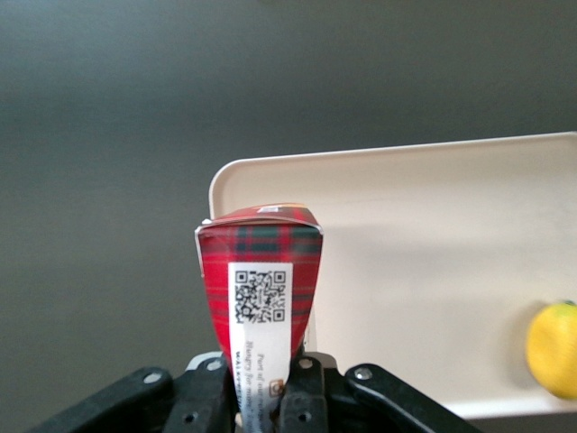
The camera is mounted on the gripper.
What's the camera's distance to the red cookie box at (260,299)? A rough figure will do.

0.11 metres.

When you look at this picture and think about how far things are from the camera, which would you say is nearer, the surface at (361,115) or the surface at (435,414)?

The surface at (435,414).

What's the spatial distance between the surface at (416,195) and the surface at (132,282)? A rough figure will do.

0.29 metres.

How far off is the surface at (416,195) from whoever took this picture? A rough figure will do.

0.34 metres.

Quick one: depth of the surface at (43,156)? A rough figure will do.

0.35 metres.

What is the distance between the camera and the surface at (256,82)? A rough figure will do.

0.34 metres.

